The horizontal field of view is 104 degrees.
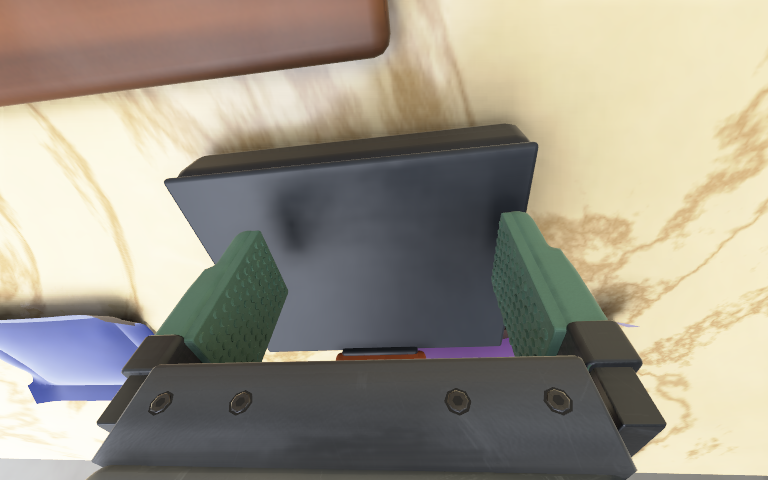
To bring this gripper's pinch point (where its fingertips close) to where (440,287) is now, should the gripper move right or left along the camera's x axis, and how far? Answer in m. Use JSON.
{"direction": "right", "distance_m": 0.031}

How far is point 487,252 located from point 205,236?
13.7cm

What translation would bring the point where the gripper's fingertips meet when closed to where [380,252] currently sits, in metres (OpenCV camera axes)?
(-0.001, -0.001, 0.018)

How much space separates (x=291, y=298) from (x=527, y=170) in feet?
0.447

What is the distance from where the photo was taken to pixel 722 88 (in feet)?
0.419

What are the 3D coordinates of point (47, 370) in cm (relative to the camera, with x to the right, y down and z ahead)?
(-30.9, 12.0, 27.9)

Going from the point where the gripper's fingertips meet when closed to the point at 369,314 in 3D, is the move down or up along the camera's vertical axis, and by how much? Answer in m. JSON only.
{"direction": "down", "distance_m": 0.037}

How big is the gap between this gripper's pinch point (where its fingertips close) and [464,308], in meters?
0.069

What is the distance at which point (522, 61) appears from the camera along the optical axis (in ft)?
0.411

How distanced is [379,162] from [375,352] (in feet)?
0.424

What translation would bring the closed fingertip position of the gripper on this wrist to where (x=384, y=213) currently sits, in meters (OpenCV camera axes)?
(0.001, -0.019, 0.004)

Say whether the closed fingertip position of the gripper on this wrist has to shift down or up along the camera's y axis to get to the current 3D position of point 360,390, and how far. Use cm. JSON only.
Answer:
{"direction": "down", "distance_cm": 2.3}

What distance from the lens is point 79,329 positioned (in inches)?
9.68

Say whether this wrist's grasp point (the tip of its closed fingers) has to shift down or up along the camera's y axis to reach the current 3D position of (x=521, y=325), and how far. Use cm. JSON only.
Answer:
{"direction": "down", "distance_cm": 2.0}

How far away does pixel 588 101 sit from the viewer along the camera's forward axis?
0.438 feet

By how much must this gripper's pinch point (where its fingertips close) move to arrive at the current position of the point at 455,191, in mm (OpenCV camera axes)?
(31, -27, -5)

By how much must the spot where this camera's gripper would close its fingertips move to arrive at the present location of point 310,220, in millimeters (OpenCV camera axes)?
(-33, -16, 8)

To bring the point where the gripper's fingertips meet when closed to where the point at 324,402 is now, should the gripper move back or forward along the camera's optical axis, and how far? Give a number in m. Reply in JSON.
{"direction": "back", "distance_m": 0.071}

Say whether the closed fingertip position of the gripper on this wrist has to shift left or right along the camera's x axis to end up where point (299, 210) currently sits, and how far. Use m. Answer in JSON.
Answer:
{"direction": "left", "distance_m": 0.037}

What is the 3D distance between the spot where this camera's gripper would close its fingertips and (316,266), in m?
0.043
